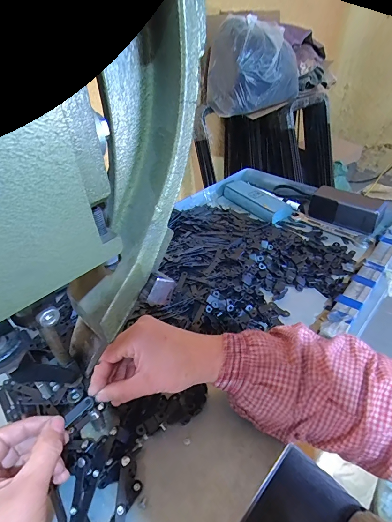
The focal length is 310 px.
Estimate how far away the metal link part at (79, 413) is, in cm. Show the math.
Edges: (64, 422), (93, 399)
Actual size ≈ 3.5 cm
Apparent size = √((93 - 64)² + (422 - 399)²) = 37 px
Distance from the camera = focal length · actual size / apparent size = 310 · 3.5 / 37 = 29.3 cm
